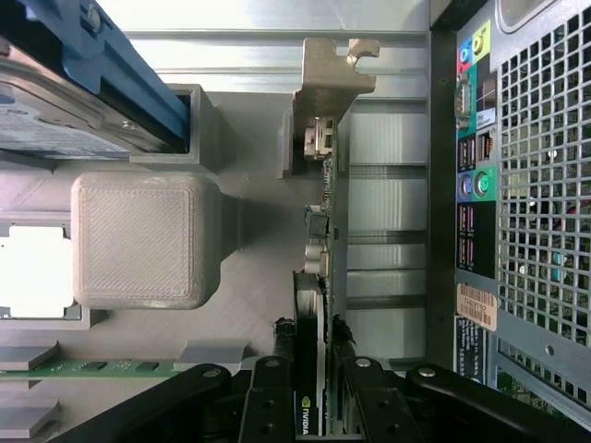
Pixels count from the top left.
Q: Tell me the distance between the camera and the point at (404,349).
A: Roughly 222mm
Q: Tell me the distance between the camera and the gpu at (323,240).
A: Roughly 152mm
Q: Tell me the distance between the camera and the point at (83,65).
A: Roughly 86mm
